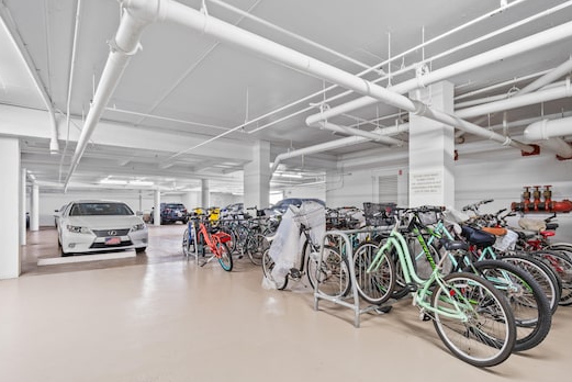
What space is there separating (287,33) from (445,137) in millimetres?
2335

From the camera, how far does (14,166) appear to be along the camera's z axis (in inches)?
199

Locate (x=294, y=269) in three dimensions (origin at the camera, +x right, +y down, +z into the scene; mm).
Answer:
(118, 940, 3500)

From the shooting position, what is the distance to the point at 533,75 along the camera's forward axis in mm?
3528

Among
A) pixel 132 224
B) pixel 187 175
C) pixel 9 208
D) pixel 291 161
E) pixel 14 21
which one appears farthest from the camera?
pixel 187 175

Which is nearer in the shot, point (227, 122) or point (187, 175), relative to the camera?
point (227, 122)

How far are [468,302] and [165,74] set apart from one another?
4.12 meters

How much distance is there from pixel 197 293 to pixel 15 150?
3.94 meters

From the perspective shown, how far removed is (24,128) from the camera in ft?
16.7

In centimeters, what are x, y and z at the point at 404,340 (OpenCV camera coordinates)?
(93, 117, 220)

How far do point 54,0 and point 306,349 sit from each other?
335 cm

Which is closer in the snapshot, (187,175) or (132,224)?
(132,224)

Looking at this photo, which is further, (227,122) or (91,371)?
(227,122)

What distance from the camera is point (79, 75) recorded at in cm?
405

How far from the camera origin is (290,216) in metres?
3.52

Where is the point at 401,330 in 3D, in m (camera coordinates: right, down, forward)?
(0.98, 1.19, 2.39)

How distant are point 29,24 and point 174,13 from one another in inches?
80.1

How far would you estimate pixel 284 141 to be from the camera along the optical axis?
7.78m

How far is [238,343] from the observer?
227 cm

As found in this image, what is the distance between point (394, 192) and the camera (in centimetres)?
799

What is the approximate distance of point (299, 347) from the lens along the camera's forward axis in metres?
2.16

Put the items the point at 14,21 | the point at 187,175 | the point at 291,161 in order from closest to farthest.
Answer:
1. the point at 14,21
2. the point at 291,161
3. the point at 187,175

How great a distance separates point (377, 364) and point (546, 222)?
132 inches
